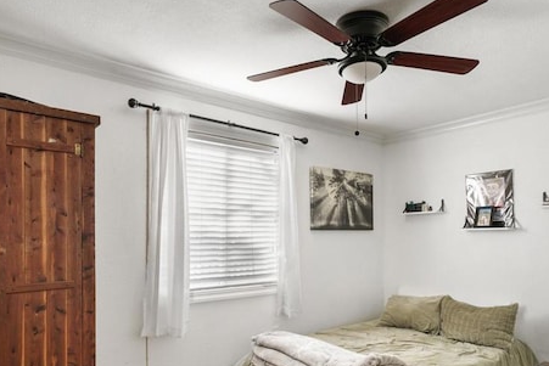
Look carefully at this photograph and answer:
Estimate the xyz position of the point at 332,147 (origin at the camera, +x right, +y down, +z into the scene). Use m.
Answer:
(0.61, -0.36, 4.24)

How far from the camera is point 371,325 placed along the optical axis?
156 inches

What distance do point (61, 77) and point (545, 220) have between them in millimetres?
3844

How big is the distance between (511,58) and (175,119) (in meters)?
2.31

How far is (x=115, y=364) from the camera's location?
272 cm

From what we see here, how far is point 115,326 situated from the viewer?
2.74m

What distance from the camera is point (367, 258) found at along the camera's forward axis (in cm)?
443

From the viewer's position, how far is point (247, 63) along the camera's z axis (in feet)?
9.01

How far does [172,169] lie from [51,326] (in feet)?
4.49

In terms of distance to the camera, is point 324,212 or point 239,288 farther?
point 324,212

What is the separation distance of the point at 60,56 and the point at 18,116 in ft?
3.11

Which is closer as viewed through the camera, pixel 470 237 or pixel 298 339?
pixel 298 339

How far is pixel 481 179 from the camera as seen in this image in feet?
12.5

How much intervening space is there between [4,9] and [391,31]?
6.30ft

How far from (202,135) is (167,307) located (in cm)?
133

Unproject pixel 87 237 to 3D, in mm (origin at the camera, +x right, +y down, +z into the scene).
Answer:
(-908, 269, 2012)

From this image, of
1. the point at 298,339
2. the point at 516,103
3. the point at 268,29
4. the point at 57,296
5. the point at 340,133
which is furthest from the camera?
the point at 340,133

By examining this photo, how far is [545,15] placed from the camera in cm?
210

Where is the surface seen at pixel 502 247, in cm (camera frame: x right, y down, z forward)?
(207, 59, 364)

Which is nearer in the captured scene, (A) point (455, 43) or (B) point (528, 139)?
(A) point (455, 43)

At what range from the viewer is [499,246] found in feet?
12.0

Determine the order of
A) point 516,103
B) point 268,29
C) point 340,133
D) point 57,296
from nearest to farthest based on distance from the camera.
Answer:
point 57,296 < point 268,29 < point 516,103 < point 340,133

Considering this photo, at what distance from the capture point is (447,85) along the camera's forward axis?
3096mm
